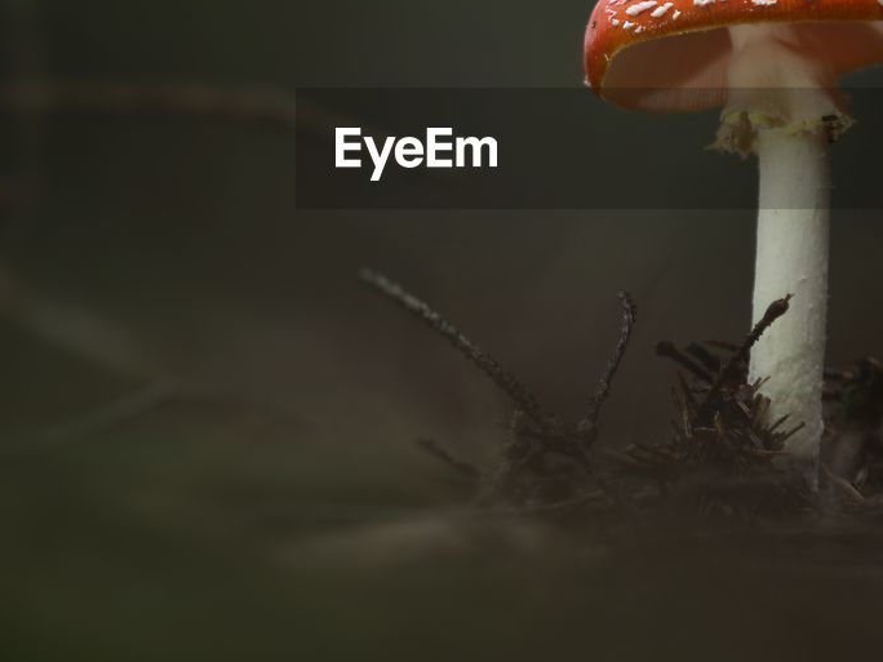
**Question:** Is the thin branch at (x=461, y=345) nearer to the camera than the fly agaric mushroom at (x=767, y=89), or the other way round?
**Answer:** the thin branch

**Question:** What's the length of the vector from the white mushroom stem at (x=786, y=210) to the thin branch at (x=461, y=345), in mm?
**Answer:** 104mm

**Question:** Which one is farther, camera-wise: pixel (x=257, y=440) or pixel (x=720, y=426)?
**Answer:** pixel (x=720, y=426)

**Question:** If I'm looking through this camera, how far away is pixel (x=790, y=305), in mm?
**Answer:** 322mm

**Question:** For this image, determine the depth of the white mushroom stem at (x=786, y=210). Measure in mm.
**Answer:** 329mm

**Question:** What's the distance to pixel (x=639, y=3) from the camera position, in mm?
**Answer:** 291mm

